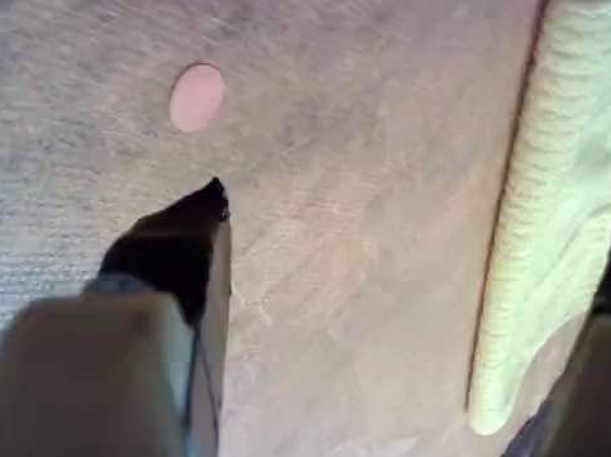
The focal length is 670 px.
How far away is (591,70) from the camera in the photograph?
211mm

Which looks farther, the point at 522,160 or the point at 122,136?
the point at 522,160

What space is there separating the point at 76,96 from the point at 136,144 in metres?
0.015

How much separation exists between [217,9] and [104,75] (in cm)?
2.1

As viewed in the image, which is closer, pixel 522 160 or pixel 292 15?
pixel 292 15

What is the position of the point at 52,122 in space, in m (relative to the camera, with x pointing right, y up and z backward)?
(-0.035, 0.015, -0.093)

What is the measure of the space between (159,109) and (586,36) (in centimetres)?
15.0

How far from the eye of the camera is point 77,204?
10.4 centimetres

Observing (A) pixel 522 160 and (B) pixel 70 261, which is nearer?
(B) pixel 70 261

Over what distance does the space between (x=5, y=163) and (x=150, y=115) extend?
0.024 m

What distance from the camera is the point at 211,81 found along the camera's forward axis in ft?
0.366

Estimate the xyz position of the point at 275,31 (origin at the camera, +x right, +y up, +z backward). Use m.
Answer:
(-0.005, 0.034, -0.117)

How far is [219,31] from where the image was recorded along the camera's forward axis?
10.7 centimetres

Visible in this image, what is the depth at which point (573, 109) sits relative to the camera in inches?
8.76

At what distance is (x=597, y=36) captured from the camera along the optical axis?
0.202m

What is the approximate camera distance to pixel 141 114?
0.343 feet

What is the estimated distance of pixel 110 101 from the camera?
0.099 meters
